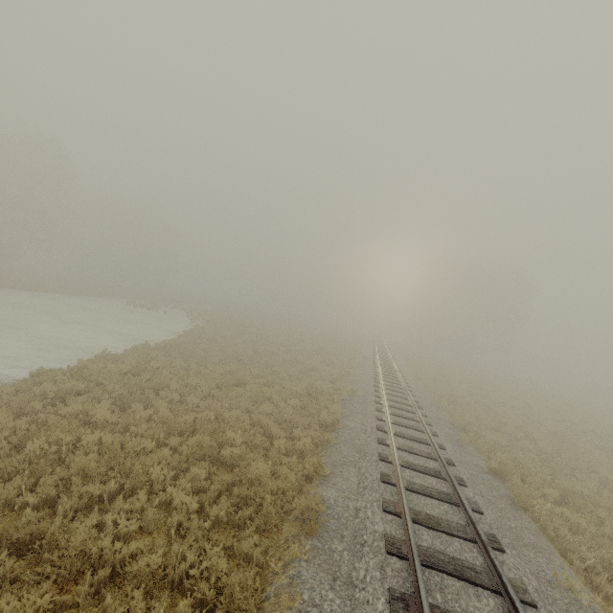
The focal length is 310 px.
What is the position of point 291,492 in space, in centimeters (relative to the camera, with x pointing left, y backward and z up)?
(36, -739, -449)

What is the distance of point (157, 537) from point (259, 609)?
202cm

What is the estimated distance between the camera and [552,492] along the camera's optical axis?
1086 cm

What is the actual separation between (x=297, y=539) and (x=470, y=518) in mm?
4133

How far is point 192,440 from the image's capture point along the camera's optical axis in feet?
27.3

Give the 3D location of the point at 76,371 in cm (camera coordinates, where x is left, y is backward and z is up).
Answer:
(844, -1123, -237)

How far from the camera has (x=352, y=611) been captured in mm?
4520

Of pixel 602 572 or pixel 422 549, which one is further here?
pixel 602 572

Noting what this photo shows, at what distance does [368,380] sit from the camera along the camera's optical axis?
20.3 meters

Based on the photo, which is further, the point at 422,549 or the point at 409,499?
the point at 409,499

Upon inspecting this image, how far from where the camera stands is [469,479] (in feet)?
30.6

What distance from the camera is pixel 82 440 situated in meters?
7.67

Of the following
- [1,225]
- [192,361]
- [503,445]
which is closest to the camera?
[503,445]

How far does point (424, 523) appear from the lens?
662 cm

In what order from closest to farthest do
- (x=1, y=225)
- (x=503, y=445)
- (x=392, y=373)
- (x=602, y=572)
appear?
(x=602, y=572) < (x=503, y=445) < (x=392, y=373) < (x=1, y=225)

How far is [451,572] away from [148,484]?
627 centimetres

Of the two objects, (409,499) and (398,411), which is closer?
(409,499)

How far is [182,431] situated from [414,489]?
681 centimetres

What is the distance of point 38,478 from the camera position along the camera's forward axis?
6336mm
